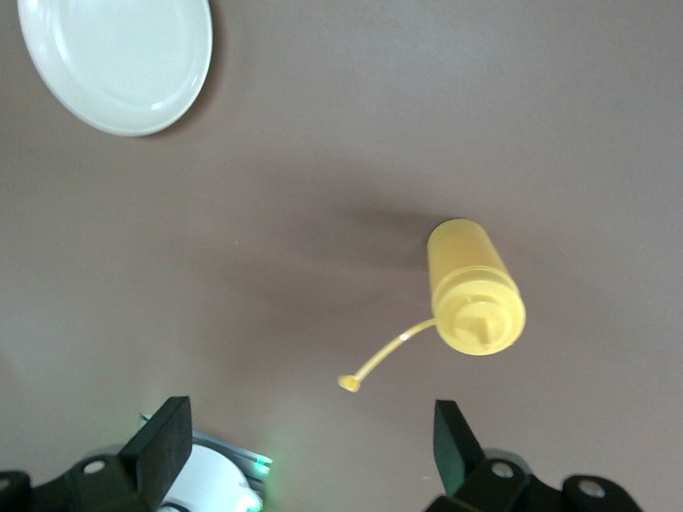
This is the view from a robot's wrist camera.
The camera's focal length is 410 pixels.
Q: Estimate the distance between the camera and pixel (x=256, y=202). Measure in inches. Answer in a sentence.
A: Relative to the camera, pixel (x=256, y=202) sits at a depth of 18.1 inches.
Q: In the actual world, the yellow squeeze bottle seen at (x=475, y=288) is how far from pixel (x=496, y=261)? Measure in inches. Answer in a sentence.
A: The Euclidean distance from the yellow squeeze bottle seen at (x=475, y=288) to pixel (x=496, y=261) measures 2.0 inches.
Q: Are the camera and pixel (x=596, y=187) more than 7 inches apart?
A: yes
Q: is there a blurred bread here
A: no
Q: Estimate how far from the lens the cream-white plate is. Measure in inches. Answer in a sentence.
A: The distance from the camera to the cream-white plate is 16.6 inches.
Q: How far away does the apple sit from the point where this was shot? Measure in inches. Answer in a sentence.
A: The camera can't see the apple from here.
